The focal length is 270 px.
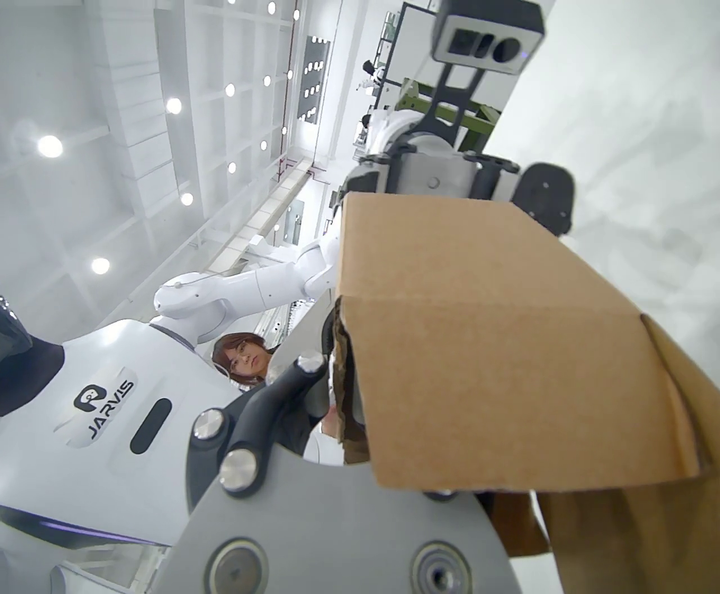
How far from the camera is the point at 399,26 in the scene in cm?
127.0

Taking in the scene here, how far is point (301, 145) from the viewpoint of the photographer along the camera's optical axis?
6.44 m

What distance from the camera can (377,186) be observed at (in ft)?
0.57

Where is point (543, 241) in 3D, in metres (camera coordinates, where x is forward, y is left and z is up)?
(0.100, -0.073, 0.016)

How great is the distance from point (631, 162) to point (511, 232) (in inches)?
8.30

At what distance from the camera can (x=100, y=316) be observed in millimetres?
3800

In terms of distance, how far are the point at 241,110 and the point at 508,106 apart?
6336 mm

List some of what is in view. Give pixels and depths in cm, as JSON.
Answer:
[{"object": "carton", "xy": [478, 349], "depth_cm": 5.9}]

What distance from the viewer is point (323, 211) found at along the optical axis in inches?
243.19

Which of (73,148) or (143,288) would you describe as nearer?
(73,148)

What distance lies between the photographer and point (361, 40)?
506.2 cm

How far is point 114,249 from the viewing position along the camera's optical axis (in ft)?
12.76

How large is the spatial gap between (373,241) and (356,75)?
680.9 centimetres

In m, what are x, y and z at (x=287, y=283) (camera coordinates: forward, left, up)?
(0.538, 0.134, -0.001)

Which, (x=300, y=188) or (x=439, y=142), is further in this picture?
(x=300, y=188)

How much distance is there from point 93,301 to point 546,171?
5195mm

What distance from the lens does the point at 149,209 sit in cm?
423.0
